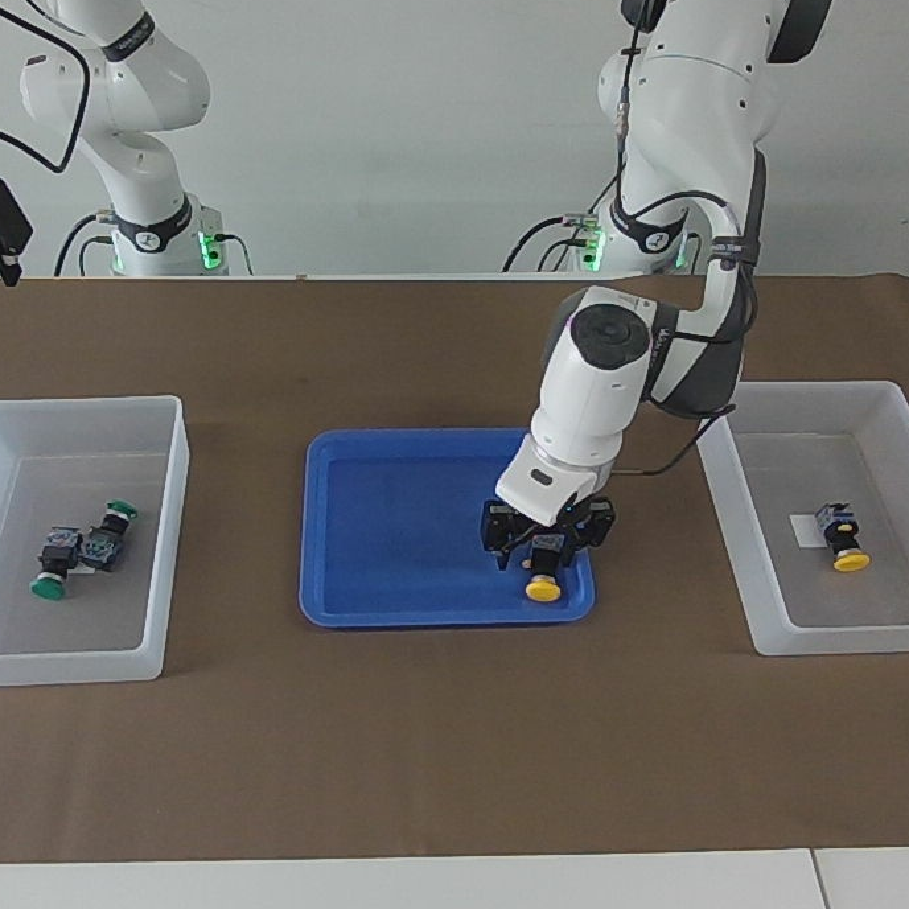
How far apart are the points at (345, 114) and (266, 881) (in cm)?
144.8
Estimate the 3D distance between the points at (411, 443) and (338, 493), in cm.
11.4
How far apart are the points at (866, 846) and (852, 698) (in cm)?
14.9
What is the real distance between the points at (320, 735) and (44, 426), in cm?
54.3
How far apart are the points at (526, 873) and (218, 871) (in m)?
0.293
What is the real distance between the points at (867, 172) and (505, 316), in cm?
124.2
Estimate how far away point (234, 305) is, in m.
1.208
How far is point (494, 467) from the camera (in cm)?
104.4
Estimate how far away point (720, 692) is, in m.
0.880
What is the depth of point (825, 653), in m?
0.895
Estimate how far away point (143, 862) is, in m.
0.774
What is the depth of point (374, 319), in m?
1.200
